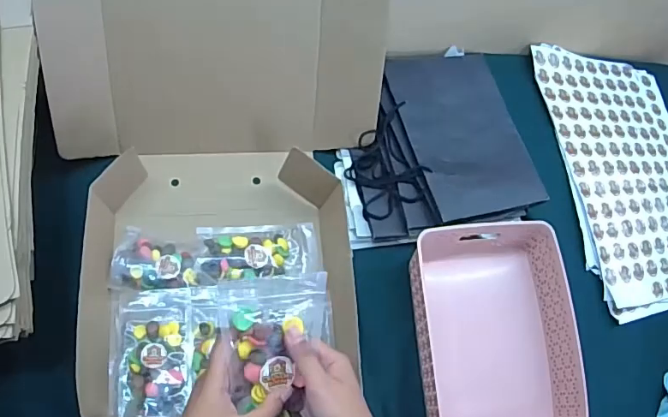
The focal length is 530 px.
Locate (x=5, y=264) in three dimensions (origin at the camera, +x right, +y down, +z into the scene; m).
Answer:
(-0.306, 0.056, 0.423)

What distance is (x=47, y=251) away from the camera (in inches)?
26.84

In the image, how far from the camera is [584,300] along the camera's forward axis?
73.0 centimetres

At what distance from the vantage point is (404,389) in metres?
0.704

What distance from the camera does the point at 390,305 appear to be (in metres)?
0.760

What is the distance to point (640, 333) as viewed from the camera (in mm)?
756

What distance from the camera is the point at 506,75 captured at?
0.926m

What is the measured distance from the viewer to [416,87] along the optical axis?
0.847 m

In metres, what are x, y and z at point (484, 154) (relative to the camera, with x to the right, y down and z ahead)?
(0.246, -0.084, 0.825)

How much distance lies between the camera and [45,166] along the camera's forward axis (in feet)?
2.251

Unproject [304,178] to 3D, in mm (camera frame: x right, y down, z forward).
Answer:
(-43, -44, 771)

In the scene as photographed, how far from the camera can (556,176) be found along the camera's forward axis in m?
0.845
